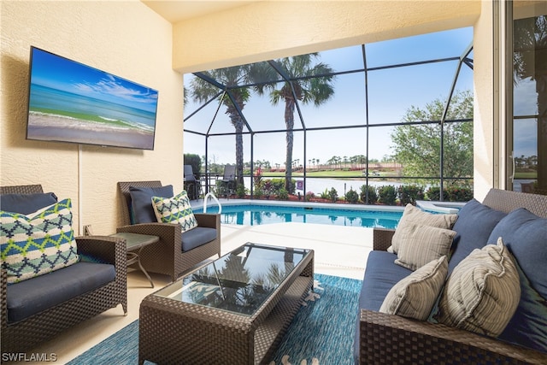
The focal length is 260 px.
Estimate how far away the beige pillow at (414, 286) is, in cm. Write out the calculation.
Edges: (443, 255), (413, 319)
Actual size ≈ 26.0 cm
Size in the image = sqrt((443 - 413)^2 + (319 - 255)^2) = 71 px
Distance = focal length * actual size / size in the image = 260 * 26.0 / 71 = 95.2 cm
